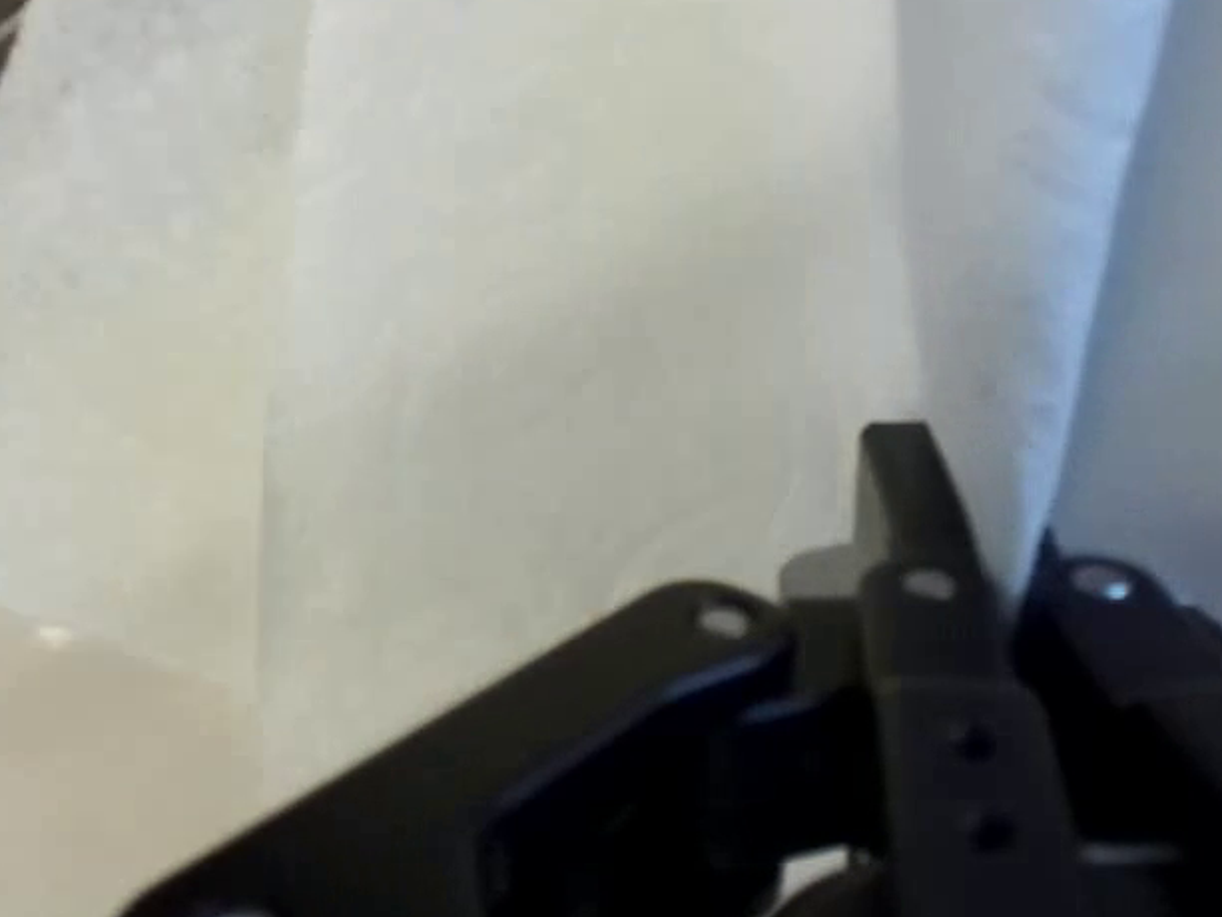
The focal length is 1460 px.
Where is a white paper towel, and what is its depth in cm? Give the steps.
Location: (473, 216)
Edge pixels: (23, 41), (1094, 293)
Span in pixels = sqrt((1094 - 23)**2 + (293 - 41)**2) = 1100 px
True span ~ 13.1 cm
Depth = focal length * true span / span in pixels = 1460 * 13.1 / 1100 = 17.4 cm
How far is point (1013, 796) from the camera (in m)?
0.092
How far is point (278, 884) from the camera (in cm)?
9.0
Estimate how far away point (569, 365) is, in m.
0.176
